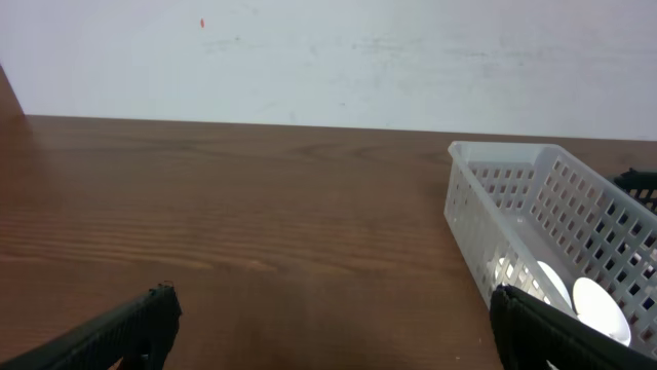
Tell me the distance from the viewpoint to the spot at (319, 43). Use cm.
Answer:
roughly 52.6 cm
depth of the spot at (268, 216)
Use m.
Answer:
roughly 0.385 m
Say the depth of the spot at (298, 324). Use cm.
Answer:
roughly 26.9 cm
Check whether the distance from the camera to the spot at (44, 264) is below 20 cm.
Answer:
nope
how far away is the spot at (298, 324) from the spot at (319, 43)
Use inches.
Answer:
roughly 16.7 in
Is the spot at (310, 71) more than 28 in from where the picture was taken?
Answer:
nope
